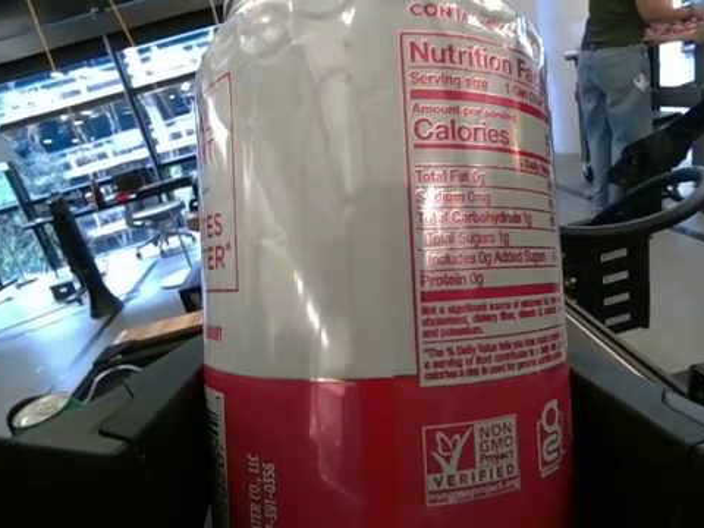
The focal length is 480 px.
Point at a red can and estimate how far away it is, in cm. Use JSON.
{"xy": [386, 294], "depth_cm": 6.7}
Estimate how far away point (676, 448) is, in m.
0.064
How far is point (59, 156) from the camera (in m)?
4.429
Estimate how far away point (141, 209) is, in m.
4.595
